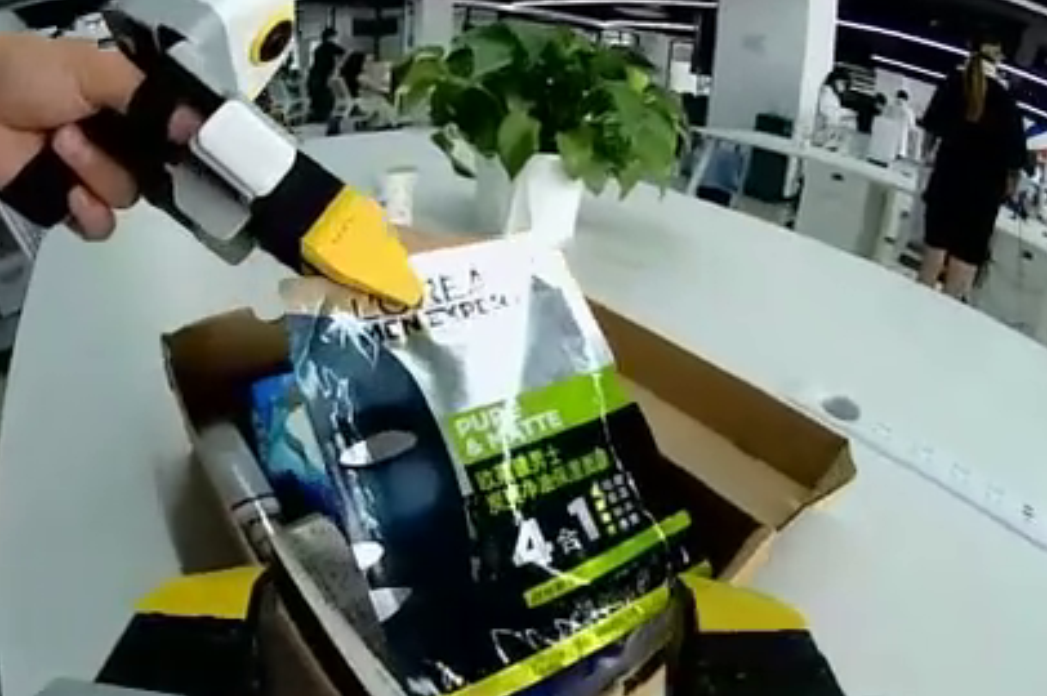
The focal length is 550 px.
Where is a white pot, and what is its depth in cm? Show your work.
Pixel: (537, 202)
Endpoints: (478, 199), (581, 199)
Apparent span = 581 - 478 = 103 px
Real span ≈ 13.9 cm
Distance = focal length · real span / apparent span = 550 · 13.9 / 103 = 74.2 cm
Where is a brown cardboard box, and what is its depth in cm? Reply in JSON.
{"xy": [754, 460], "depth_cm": 31.2}
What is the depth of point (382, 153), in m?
1.388
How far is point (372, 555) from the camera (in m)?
0.156
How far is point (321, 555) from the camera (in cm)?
18.8
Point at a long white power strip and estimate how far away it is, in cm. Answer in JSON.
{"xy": [829, 408], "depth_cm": 39.4}
